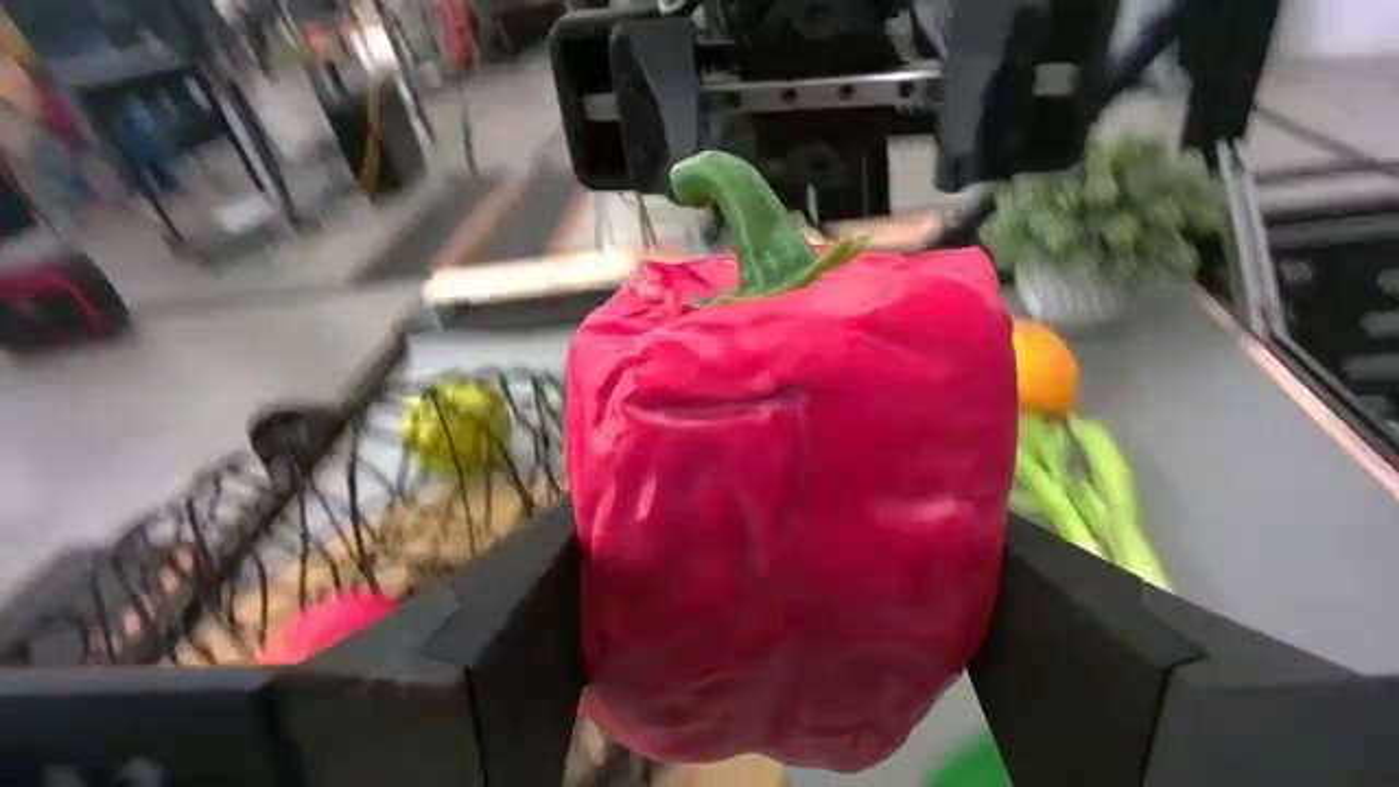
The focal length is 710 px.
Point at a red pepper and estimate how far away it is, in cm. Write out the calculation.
Location: (790, 503)
Edge pixels: (567, 446), (1011, 478)
Size in the image = √((1011 - 567)² + (478 - 446)²) = 445 px
Physical size ≈ 5.4 cm
Distance from the camera = focal length × physical size / size in the image = 710 × 5.4 / 445 = 8.6 cm
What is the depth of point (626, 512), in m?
0.083
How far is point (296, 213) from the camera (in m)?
3.605
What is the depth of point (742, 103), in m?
0.247
